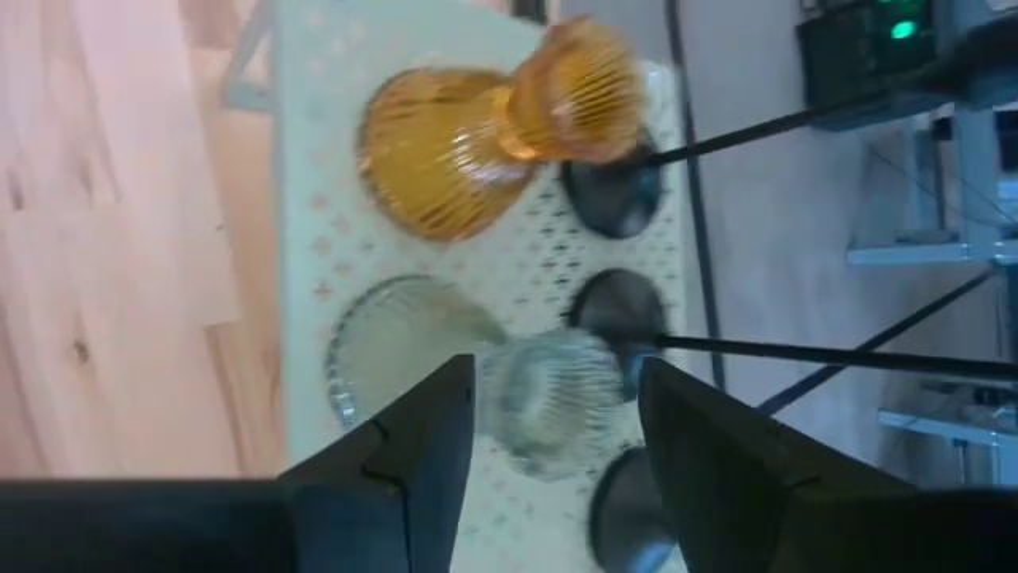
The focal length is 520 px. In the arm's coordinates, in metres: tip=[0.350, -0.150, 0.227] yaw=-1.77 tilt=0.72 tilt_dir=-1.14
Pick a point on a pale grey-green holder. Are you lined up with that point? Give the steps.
Pale grey-green holder: at (549, 403)
Where the gripper would land if lowered straight down: (381, 349)
Gap right in the picture ~ 0.025 m
Gap up in the picture ~ -0.012 m
Picture right, in the arm's axes = (cos(yaw), sin(yaw)) = (cos(-1.77), sin(-1.77)) = (-0.198, -0.980)
Picture up, in the arm's axes = (-sin(yaw), cos(yaw)) = (0.980, -0.198)
Move = gap right * picture right + gap up * picture up = 0.025 * (-0.198, -0.980) + (-0.012) * (0.980, -0.198) = (-0.017, -0.022) m
Goal = tip + move = (0.350, -0.150) + (-0.017, -0.022) = (0.333, -0.172) m
Length of the move = sqrt((-0.017)**2 + (-0.022)**2) = 0.028 m
Lined up (within 0.02 m)? 0.028 >= 0.02, so no
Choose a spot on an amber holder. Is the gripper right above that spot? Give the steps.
Amber holder: at (495, 128)
Where the gripper would land if lowered straight down: (381, 349)
Gap right in the picture ~ 0.020 m
Gap up in the picture ~ 0.073 m
Picture right, in the arm's axes = (cos(yaw), sin(yaw)) = (cos(-1.77), sin(-1.77)) = (-0.198, -0.980)
Picture up, in the arm's axes = (-sin(yaw), cos(yaw)) = (0.980, -0.198)
Move = gap right * picture right + gap up * picture up = 0.020 * (-0.198, -0.980) + 0.073 * (0.980, -0.198) = (0.068, -0.034) m
Goal = tip + move = (0.350, -0.150) + (0.068, -0.034) = (0.418, -0.184) m
Length of the move = sqrt(0.068**2 + (-0.034)**2) = 0.076 m
Lined up (within 0.02 m)? 0.076 >= 0.02, so no
